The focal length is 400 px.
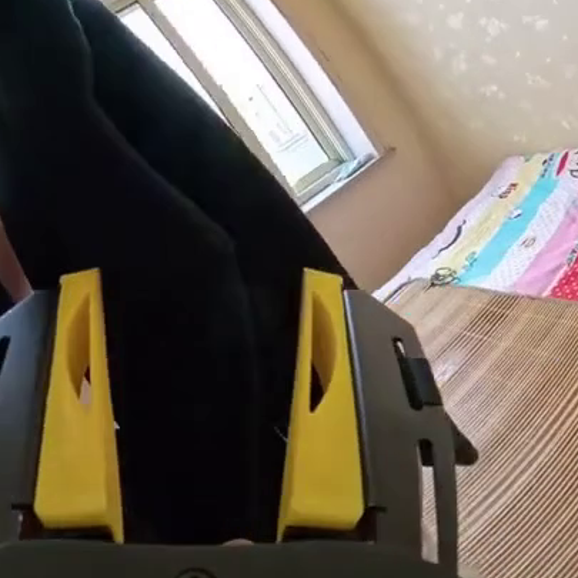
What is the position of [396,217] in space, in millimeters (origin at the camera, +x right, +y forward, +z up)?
(521, 1904, 334)

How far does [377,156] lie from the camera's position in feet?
6.16

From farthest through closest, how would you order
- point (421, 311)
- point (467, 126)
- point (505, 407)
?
point (467, 126)
point (421, 311)
point (505, 407)

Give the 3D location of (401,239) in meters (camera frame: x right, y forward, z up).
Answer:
(0.548, 1.914, 0.234)

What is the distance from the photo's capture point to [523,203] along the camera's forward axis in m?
1.27

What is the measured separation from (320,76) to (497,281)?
131.7 centimetres

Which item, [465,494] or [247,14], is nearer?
[465,494]

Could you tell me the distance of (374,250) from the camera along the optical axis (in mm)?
1867

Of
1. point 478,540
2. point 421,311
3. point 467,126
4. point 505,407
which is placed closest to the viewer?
point 478,540

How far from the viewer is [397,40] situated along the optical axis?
5.475 feet

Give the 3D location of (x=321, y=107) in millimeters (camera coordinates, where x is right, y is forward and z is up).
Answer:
(199, 1948, 917)

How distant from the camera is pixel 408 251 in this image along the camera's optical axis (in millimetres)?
1930

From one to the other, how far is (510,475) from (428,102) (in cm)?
172.0

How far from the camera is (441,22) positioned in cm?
142.1

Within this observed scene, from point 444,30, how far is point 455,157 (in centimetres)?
61.8

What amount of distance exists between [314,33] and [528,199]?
1243 mm

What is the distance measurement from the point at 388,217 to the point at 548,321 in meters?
1.17

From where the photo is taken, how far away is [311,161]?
2.05 meters

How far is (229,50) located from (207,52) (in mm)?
113

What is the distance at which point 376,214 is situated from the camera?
187.1cm

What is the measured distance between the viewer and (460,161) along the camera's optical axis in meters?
1.87

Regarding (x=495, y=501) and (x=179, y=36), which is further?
(x=179, y=36)

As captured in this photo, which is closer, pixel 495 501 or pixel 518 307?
pixel 495 501
